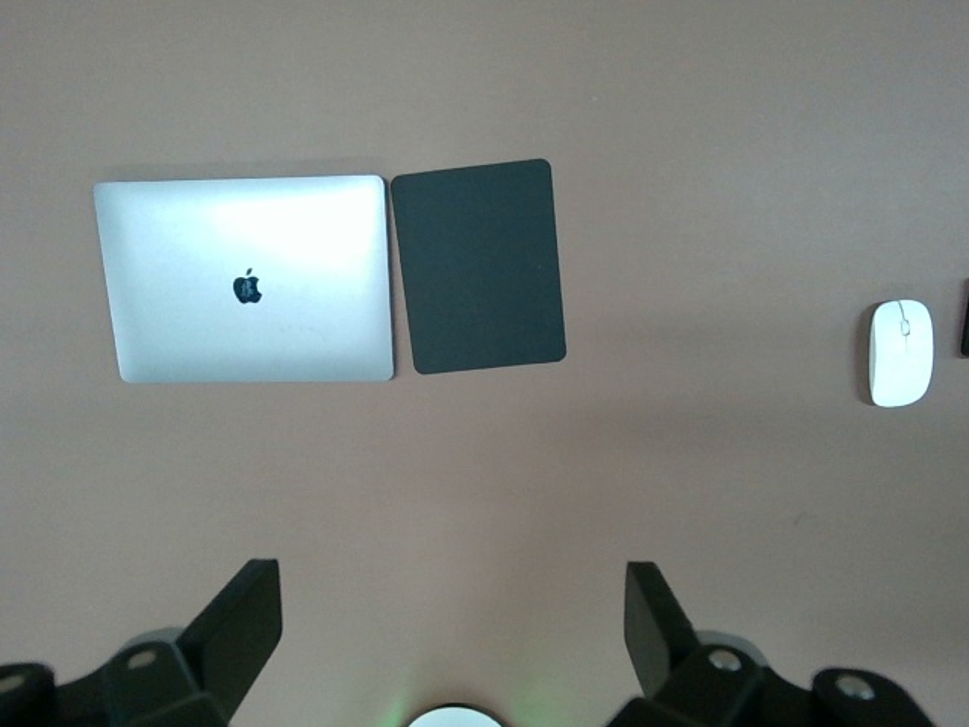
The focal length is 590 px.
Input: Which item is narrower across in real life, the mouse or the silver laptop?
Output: The mouse.
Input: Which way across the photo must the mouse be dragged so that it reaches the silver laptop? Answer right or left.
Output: Left.
